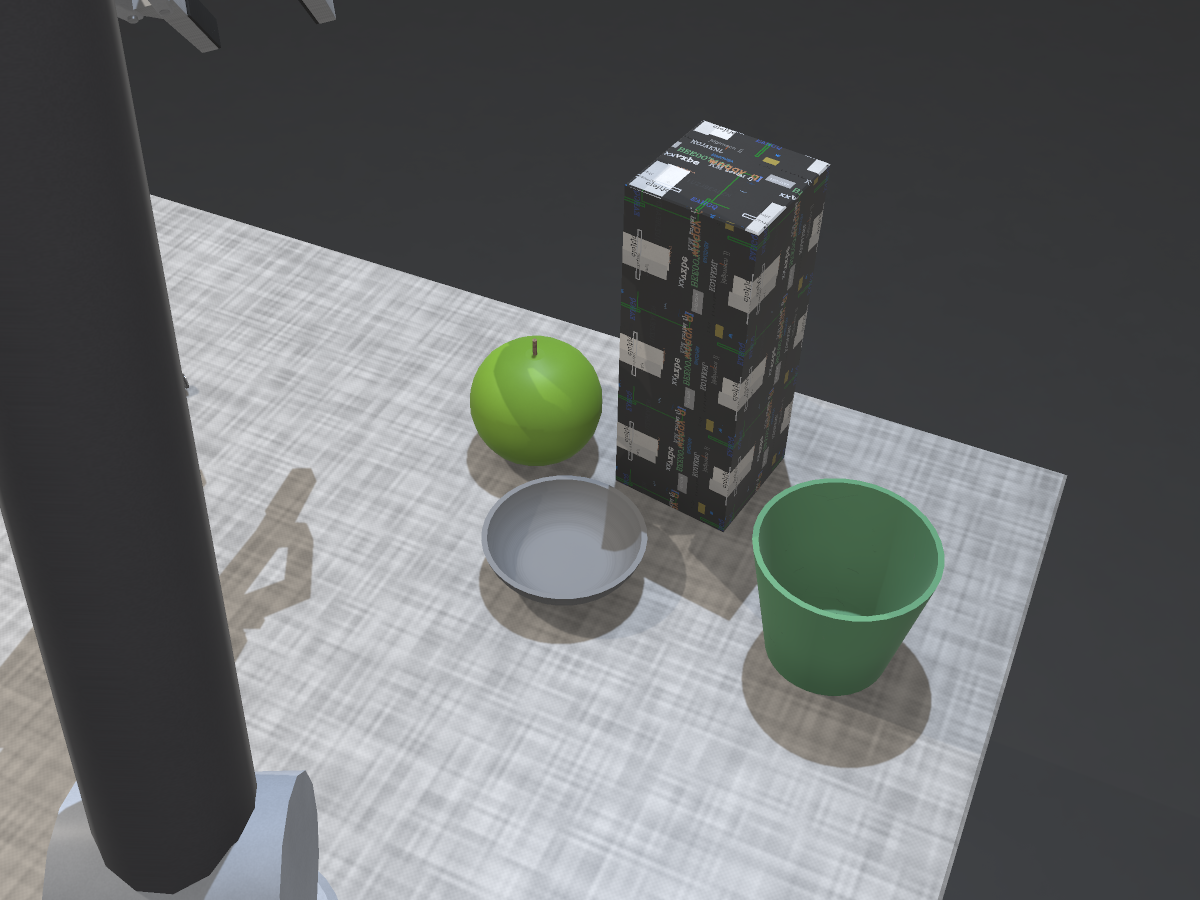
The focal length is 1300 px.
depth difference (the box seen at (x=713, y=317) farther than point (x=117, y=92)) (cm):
30.8
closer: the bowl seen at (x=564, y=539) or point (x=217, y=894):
point (x=217, y=894)
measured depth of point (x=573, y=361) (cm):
72.6
